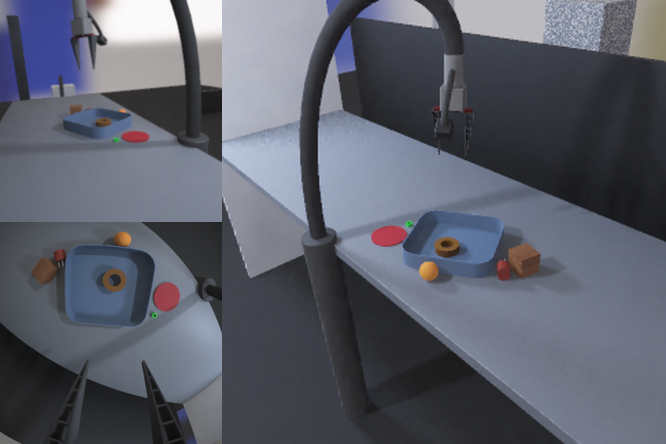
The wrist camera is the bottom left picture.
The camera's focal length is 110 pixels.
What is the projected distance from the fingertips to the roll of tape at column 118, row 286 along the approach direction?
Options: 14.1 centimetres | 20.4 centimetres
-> 20.4 centimetres
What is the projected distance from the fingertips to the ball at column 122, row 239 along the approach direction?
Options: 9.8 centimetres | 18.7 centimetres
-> 18.7 centimetres
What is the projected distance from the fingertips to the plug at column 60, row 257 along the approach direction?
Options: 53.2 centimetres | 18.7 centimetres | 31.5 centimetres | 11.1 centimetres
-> 18.7 centimetres
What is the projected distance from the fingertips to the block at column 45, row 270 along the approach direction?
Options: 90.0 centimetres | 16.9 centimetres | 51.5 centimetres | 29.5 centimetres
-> 16.9 centimetres
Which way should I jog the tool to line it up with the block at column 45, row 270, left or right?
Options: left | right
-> left
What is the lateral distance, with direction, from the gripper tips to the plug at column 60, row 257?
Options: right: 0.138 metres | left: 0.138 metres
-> left: 0.138 metres
